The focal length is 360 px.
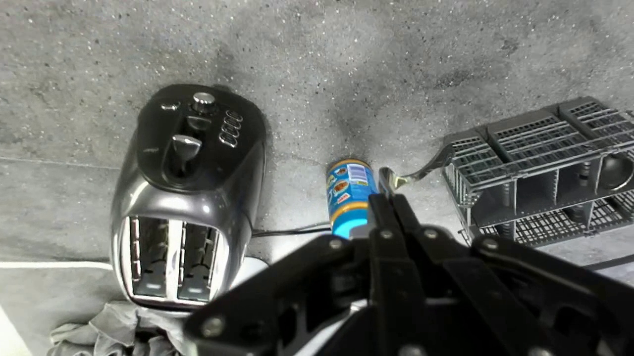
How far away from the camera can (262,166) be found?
507 millimetres

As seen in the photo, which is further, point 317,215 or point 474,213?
point 317,215

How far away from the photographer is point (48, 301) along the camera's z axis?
0.728 m

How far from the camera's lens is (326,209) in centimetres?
61.1

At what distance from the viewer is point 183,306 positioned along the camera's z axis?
452 mm

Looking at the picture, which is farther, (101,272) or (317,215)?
(101,272)

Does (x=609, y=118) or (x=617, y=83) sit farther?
(x=617, y=83)

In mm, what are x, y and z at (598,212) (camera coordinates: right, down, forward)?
(382, 48, 498)

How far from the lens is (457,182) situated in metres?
0.490

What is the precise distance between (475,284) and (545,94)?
511mm

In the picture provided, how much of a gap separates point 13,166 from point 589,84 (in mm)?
820

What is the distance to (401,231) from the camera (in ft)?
0.458

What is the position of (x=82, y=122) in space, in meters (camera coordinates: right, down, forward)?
(-0.317, -0.075, 0.488)

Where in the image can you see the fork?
(388, 179)

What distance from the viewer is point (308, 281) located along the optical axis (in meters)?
0.104

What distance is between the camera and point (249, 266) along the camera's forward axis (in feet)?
2.130

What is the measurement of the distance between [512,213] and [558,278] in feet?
1.401

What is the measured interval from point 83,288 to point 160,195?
51.4 centimetres
